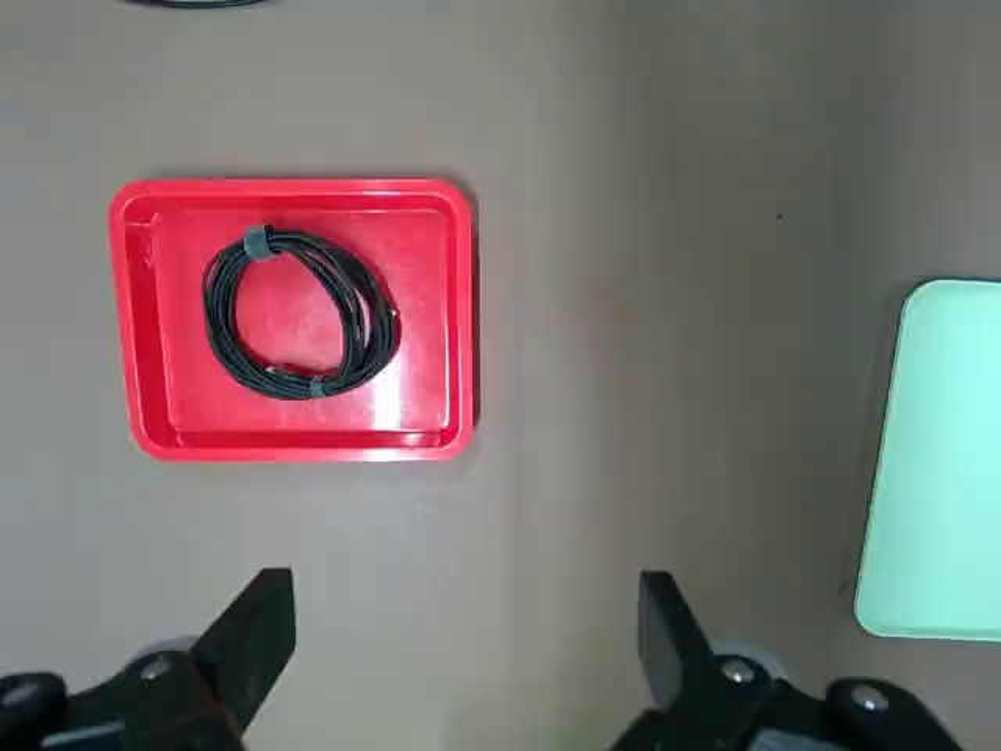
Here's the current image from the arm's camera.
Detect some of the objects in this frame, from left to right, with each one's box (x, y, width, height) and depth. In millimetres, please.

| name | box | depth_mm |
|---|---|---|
| red plastic tray | [109, 178, 366, 284] | 583 |
| coiled black cable | [203, 227, 196, 174] | 564 |
| mint green tray | [856, 280, 145, 360] | 641 |

